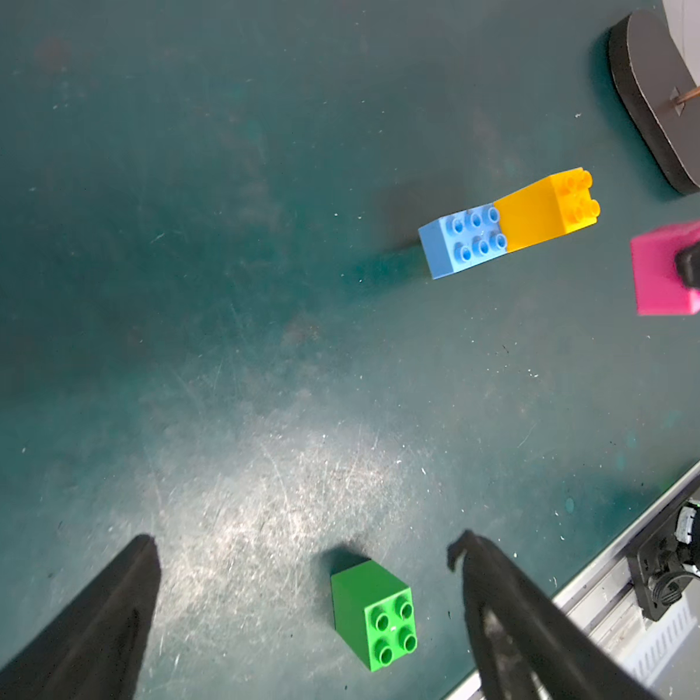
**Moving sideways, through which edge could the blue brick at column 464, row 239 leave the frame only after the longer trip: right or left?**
Left.

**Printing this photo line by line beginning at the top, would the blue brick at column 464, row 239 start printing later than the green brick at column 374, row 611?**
No.

